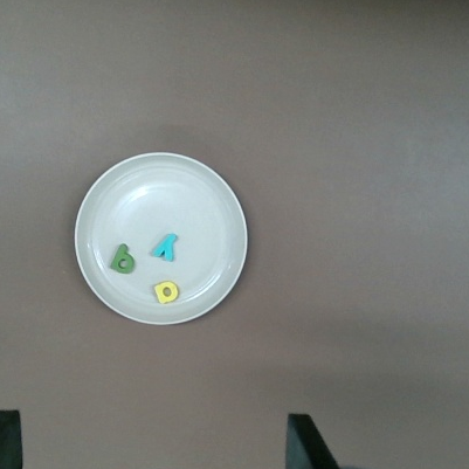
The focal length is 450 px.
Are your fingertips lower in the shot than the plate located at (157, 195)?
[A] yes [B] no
[A] yes
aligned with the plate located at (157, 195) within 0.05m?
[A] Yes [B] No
[B] No
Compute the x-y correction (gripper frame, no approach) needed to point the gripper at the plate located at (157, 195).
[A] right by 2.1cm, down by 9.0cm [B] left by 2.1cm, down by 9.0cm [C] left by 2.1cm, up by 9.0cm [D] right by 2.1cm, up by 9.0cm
[C] left by 2.1cm, up by 9.0cm
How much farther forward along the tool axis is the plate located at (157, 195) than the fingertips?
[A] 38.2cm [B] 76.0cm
[A] 38.2cm
